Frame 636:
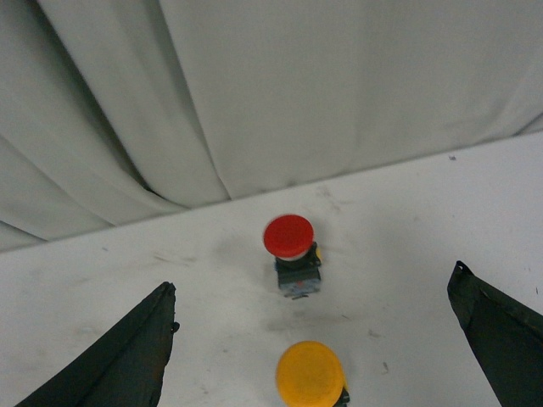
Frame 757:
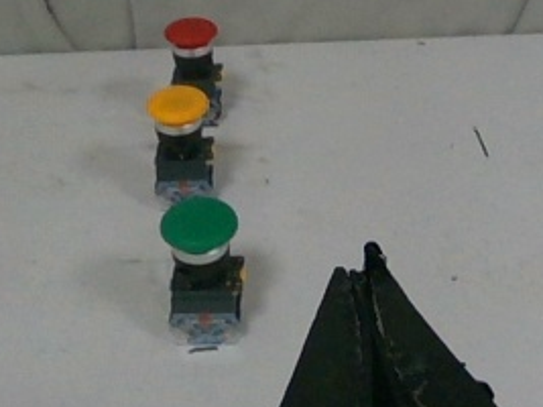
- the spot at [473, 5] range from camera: 68 cm
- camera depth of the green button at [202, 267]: 40 cm
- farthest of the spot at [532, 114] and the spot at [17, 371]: the spot at [532, 114]
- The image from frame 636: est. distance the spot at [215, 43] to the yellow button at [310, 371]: 21 cm
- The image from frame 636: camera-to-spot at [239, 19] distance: 21 cm
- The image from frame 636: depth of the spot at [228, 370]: 27 cm
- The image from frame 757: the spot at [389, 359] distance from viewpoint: 8 cm
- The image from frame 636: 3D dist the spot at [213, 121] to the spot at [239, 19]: 8 cm
